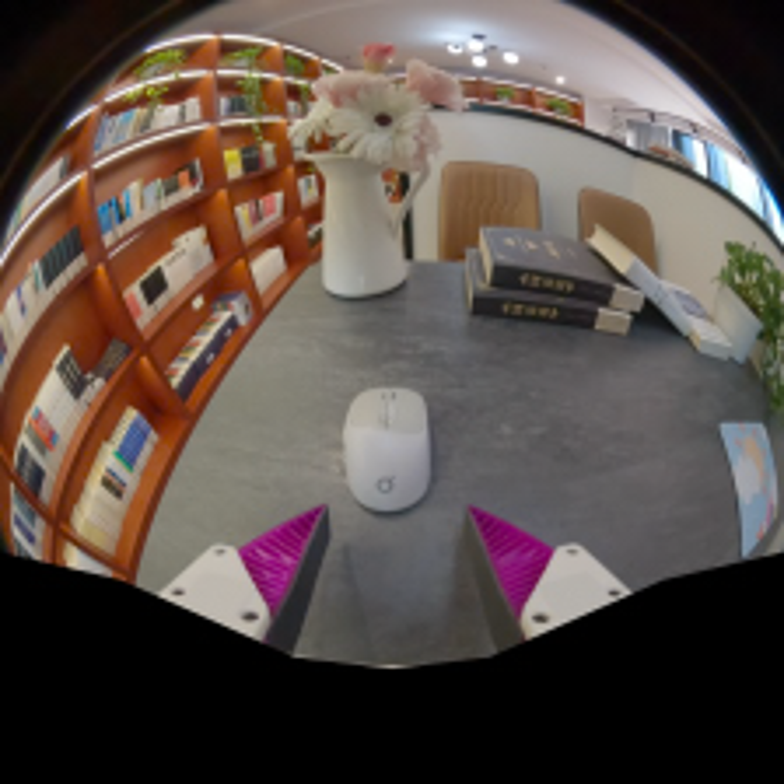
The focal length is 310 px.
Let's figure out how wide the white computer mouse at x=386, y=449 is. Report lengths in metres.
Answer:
That'd be about 0.059 metres.
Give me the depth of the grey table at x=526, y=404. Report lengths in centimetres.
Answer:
Close to 26.5 centimetres.
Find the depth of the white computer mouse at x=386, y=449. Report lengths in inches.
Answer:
Maybe 8.0 inches.
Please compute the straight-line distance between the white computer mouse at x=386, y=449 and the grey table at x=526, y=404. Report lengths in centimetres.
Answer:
14.4 centimetres
